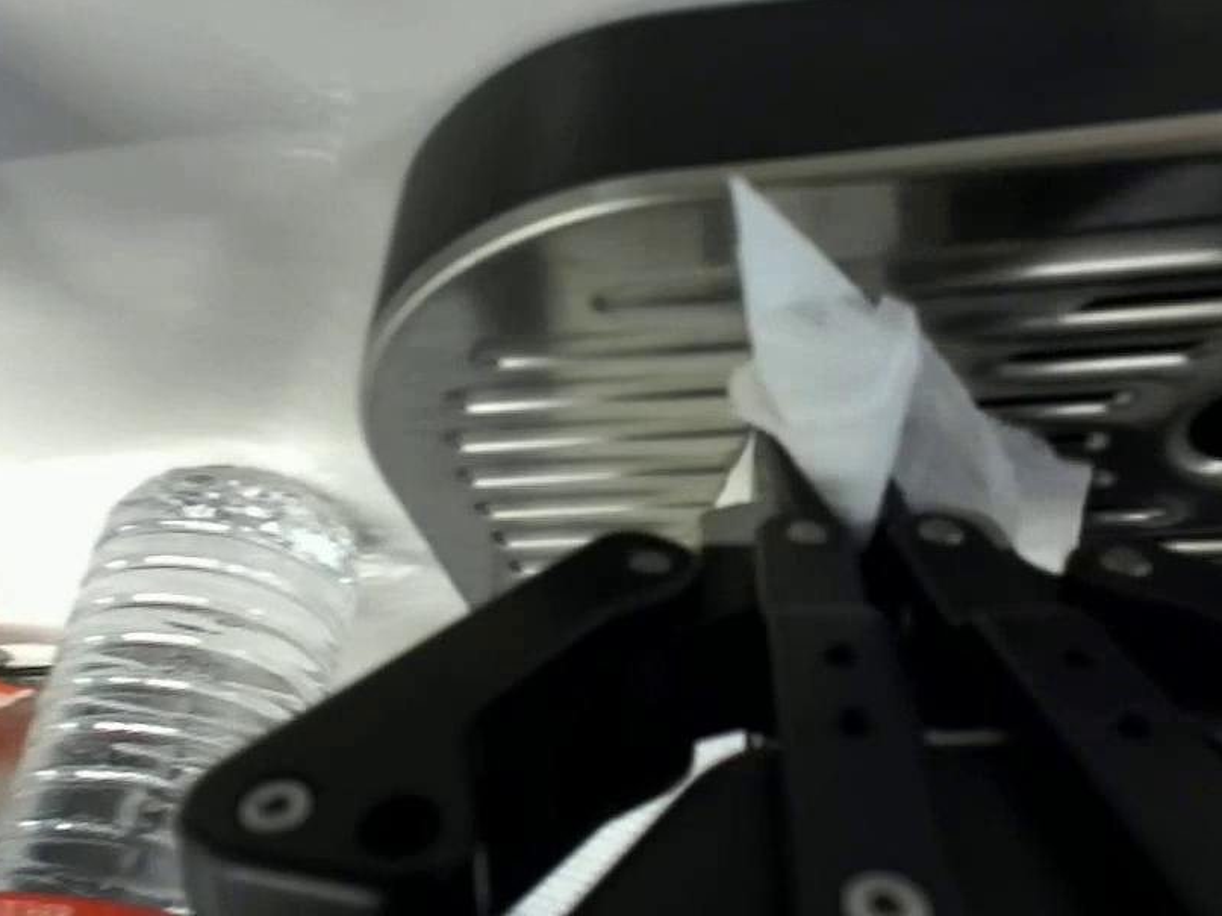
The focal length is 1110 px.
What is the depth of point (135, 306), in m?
0.22
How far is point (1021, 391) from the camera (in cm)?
16.7
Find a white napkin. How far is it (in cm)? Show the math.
Position in the image: (848, 388)
Opposite edges: (806, 474), (928, 339)
Apparent size = sqrt((928 - 806)**2 + (474 - 339)**2) = 182 px
Physical size ~ 2.5 cm
Distance from the camera = focal length * physical size / apparent size = 1110 * 2.5 / 182 = 15.2 cm
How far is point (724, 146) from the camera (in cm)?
14.1
